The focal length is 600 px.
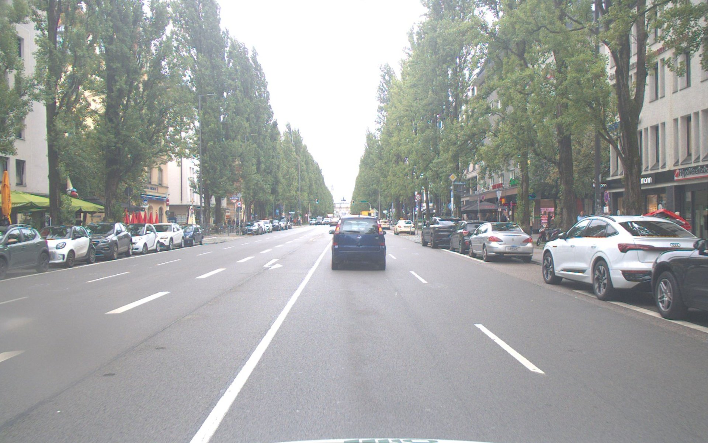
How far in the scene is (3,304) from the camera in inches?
468

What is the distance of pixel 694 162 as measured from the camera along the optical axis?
3050 centimetres

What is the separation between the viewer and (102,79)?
135 ft

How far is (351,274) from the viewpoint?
16.8m

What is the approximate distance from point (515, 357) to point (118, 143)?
37.6 meters

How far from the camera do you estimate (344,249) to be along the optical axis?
17438 mm

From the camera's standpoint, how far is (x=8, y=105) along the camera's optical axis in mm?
25621

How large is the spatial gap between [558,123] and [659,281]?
1833 cm

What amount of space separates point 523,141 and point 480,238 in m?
8.79

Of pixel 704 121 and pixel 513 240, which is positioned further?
pixel 704 121

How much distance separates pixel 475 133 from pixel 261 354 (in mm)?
31640

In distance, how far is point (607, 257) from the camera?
11506 millimetres

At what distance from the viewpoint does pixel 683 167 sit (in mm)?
31514

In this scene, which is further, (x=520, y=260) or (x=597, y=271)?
(x=520, y=260)

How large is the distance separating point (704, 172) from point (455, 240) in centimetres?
1279

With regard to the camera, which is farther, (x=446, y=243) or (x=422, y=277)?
(x=446, y=243)

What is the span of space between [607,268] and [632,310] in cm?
141

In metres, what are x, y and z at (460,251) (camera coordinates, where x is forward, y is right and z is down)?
(28.95, 4.87, 1.55)

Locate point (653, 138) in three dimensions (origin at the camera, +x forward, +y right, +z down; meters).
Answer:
(34.83, 17.17, -4.43)

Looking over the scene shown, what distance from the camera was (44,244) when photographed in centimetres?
1995

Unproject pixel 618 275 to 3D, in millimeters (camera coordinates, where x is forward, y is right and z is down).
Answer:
(11119, 4840, 1032)

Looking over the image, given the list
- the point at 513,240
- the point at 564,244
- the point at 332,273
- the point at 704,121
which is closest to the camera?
the point at 564,244

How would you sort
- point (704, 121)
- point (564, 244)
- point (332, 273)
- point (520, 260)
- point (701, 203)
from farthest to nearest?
point (701, 203) > point (704, 121) > point (520, 260) > point (332, 273) > point (564, 244)
